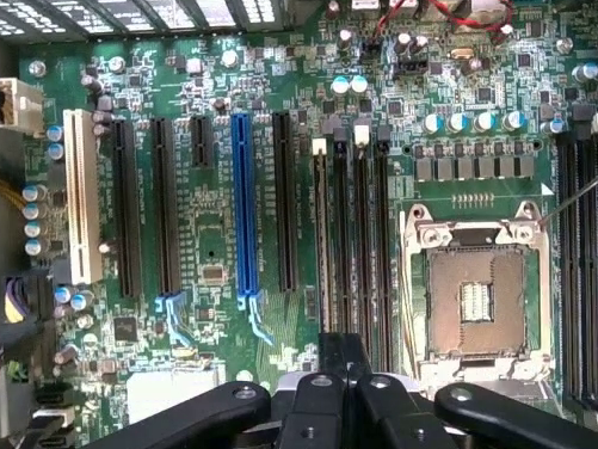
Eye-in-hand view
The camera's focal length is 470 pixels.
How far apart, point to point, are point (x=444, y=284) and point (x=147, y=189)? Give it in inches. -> 6.3 in.
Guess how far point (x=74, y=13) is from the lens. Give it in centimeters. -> 21.1 cm.
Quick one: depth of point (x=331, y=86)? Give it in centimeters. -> 23.3 cm.
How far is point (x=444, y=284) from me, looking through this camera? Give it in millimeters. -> 240 mm.
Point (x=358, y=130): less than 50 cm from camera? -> Yes.
